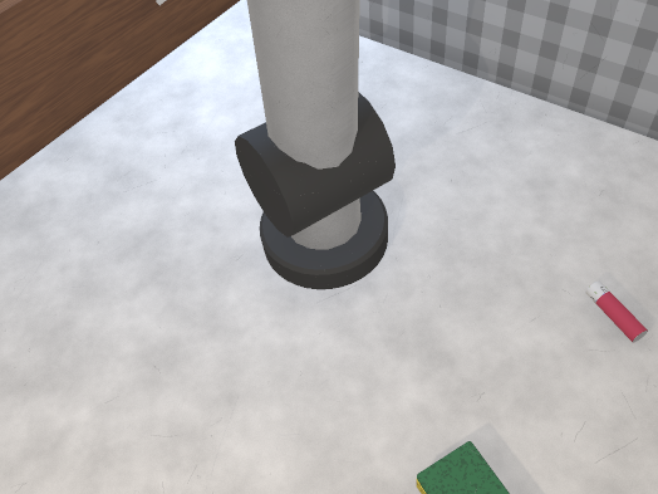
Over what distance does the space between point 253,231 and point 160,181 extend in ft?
0.498

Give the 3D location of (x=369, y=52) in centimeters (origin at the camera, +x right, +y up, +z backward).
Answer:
(5.9, 28.5, -90.8)

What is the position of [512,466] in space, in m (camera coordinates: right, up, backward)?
(0.158, -0.189, -0.539)

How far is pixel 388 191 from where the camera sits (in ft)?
2.432

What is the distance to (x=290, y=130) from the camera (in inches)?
20.32

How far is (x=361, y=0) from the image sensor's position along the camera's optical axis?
35.66 inches

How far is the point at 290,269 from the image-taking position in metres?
0.646

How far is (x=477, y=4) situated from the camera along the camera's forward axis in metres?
0.792

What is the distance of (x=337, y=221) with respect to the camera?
24.58 inches

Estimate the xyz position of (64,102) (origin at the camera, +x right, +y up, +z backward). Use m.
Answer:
(-0.351, 0.192, -0.834)

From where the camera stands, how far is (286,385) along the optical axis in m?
0.603

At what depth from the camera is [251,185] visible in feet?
2.057

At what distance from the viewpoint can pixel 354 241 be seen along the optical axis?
2.152ft

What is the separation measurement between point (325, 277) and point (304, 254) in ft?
0.109
